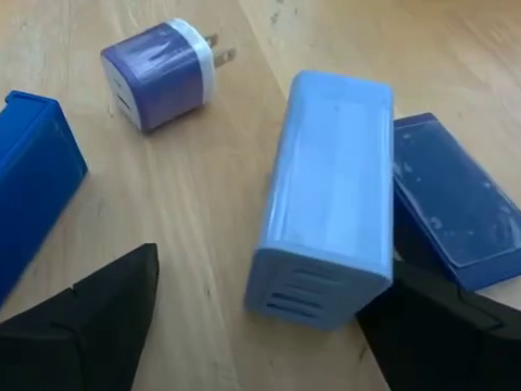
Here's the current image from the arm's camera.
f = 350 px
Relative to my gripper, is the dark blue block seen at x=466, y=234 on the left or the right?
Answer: Right.
